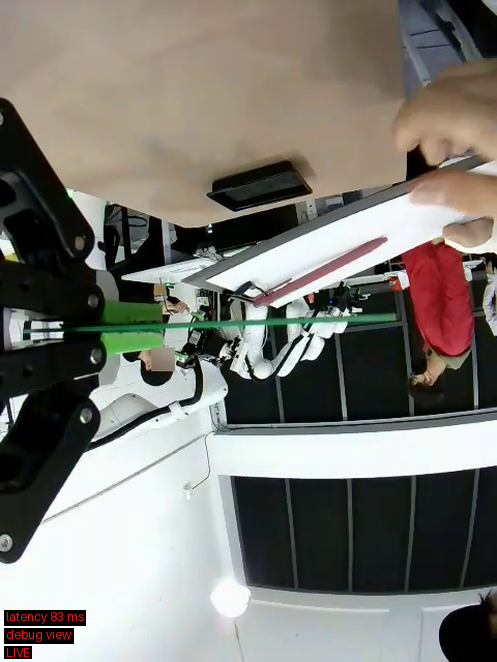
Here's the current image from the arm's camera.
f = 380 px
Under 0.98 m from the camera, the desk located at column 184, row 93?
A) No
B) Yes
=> B) Yes
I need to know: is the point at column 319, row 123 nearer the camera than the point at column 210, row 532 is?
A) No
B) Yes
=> B) Yes
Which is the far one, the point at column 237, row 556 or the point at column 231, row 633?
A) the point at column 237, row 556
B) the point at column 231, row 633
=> A) the point at column 237, row 556
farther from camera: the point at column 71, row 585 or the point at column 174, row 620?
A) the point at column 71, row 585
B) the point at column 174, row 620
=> B) the point at column 174, row 620
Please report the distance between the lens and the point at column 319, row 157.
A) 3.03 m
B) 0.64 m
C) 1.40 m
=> B) 0.64 m
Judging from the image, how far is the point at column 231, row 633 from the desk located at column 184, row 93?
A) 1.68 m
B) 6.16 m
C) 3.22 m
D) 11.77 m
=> B) 6.16 m
